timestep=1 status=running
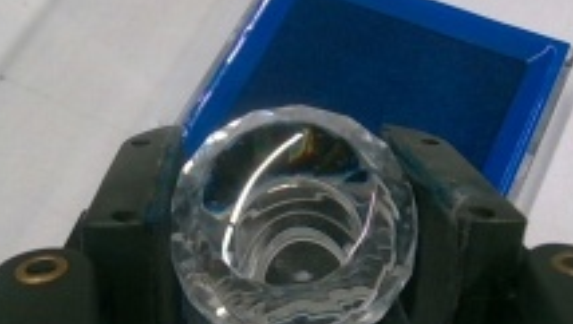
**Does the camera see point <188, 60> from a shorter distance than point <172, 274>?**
no

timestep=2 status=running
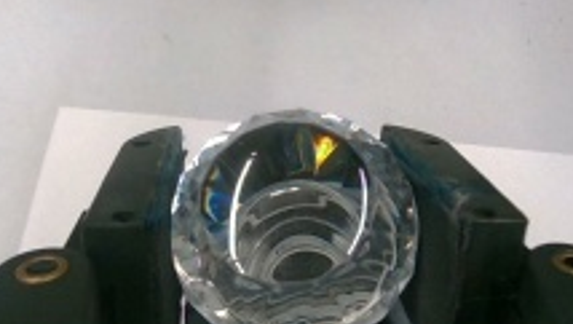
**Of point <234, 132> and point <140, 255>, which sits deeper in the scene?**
point <234, 132>

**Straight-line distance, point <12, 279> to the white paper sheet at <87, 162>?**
3.5 in

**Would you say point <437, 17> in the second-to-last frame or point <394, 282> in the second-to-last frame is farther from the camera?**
point <437, 17> in the second-to-last frame

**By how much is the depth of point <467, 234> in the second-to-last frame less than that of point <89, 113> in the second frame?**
3.2 in

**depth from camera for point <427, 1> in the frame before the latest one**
6.7 in

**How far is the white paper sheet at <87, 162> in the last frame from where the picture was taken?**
6.2 in

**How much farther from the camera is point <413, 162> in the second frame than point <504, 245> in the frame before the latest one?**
0.8 in

